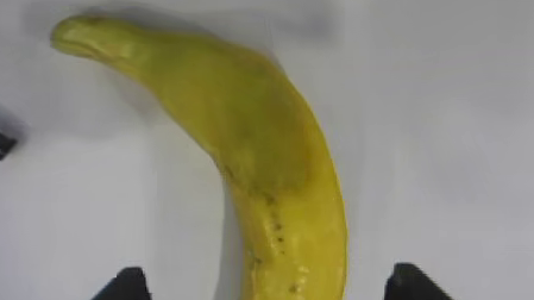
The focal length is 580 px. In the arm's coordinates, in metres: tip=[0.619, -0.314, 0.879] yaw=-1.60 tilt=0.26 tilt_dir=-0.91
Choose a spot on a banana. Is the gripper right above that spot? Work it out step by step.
Banana: at (281, 219)
Going straight down, the gripper lands at: (223, 193)
Offset right in the image ≈ 0.015 m
Offset up in the image ≈ -0.004 m
Image right, in the arm's axes = (cos(yaw), sin(yaw)) = (cos(-1.60), sin(-1.60)) = (-0.029, -1.000)
Image up, in the arm's axes = (-sin(yaw), cos(yaw)) = (1.000, -0.029)
Move = offset right × image right + offset up × image up = 0.015 × (-0.029, -1.000) + (-0.004) × (1.000, -0.029) = (-0.004, -0.015) m
Target = tip + move = (0.619, -0.314) + (-0.004, -0.015) = (0.615, -0.329) m
Distance to move = √((-0.004)² + (-0.015)²) = 0.016 m
Lined up (within 0.02 m)? 0.016 < 0.02, so yes
